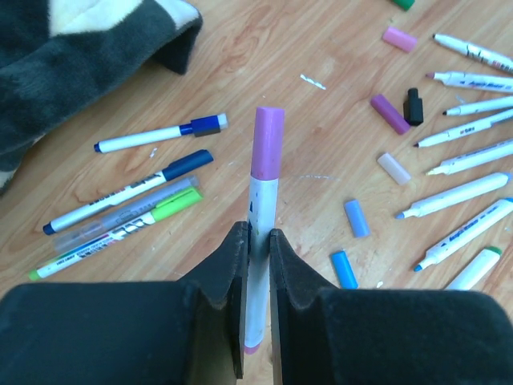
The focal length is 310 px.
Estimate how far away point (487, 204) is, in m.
0.276
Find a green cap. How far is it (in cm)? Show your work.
Position in the image: (187, 196)
Opposite edges: (151, 215), (198, 192)
Size in the image = sqrt((198 - 151)^2 + (215 - 192)^2) = 52 px
Actual size ≈ 4.1 cm
Depth = focal length * actual size / size in the image = 310 * 4.1 / 52 = 24.4 cm
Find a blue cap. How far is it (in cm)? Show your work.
Position in the image: (353, 210)
Opposite edges: (350, 200), (363, 236)
Size in the image = sqrt((363 - 350)^2 + (236 - 200)^2) = 38 px
Actual size ≈ 3.0 cm
Depth = focal length * actual size / size in the image = 310 * 3.0 / 38 = 24.5 cm
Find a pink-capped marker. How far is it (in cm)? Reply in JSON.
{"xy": [269, 119], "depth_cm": 12.7}
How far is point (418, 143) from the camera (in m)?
0.276
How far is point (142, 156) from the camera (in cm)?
26.4
